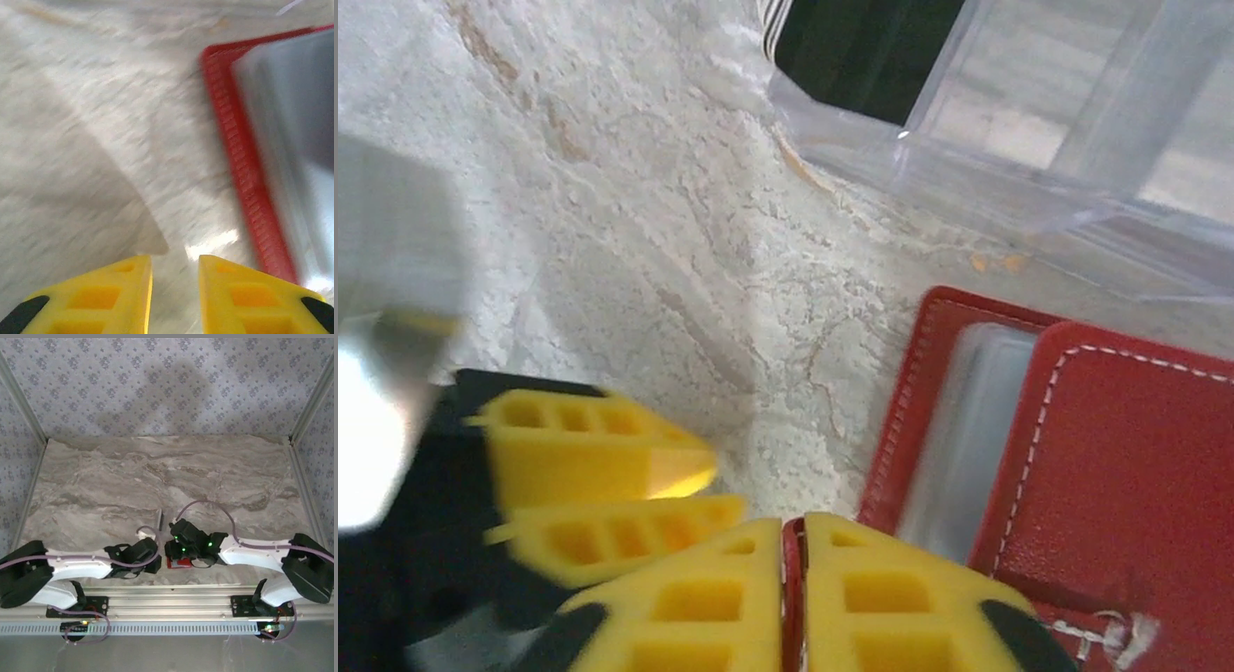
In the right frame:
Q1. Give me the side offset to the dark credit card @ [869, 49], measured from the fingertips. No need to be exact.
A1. About 21 mm to the right, I think.

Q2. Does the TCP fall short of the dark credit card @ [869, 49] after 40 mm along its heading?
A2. Yep

